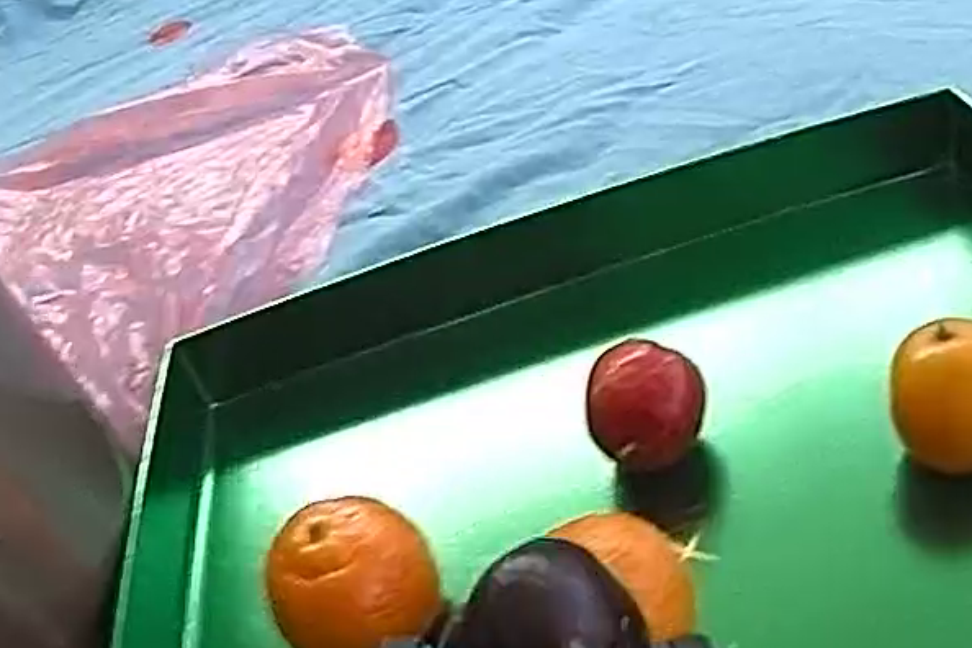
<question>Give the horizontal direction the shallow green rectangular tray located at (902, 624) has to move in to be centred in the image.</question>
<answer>Left</answer>
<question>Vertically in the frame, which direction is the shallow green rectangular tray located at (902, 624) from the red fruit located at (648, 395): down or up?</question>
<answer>Down</answer>
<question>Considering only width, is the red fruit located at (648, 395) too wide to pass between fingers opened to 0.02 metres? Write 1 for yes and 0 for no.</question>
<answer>1</answer>
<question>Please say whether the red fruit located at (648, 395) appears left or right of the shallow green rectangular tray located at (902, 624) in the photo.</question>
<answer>Left</answer>
